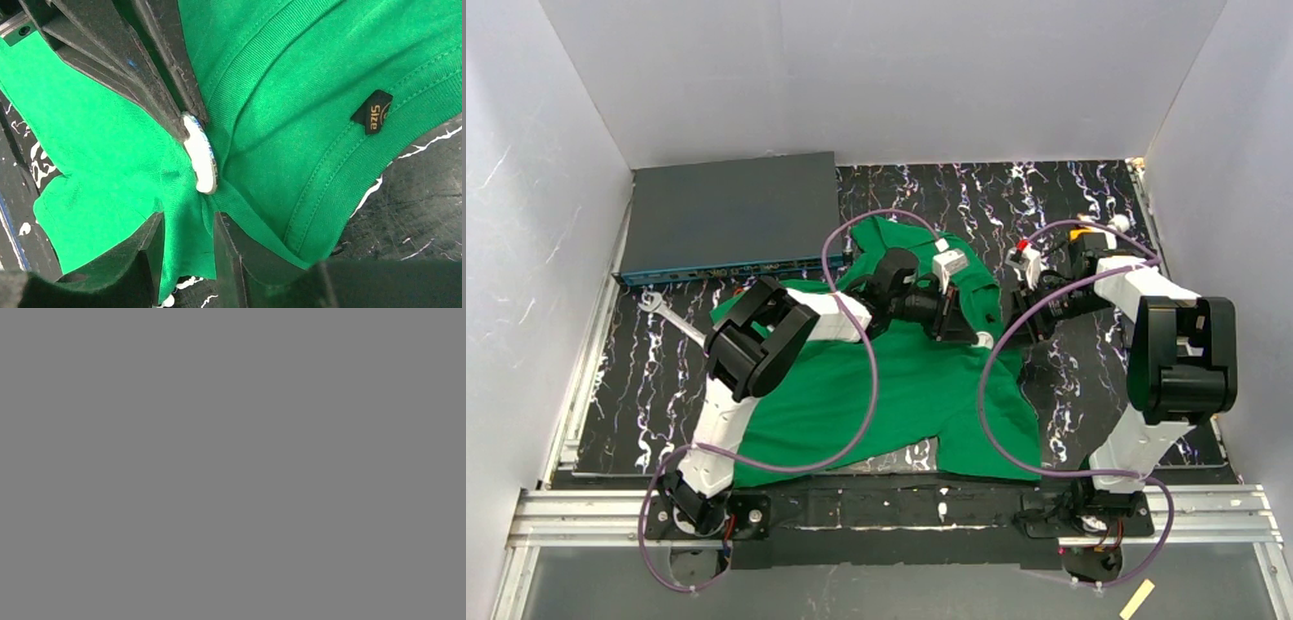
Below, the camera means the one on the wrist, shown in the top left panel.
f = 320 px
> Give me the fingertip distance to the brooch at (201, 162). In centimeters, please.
2.7 cm
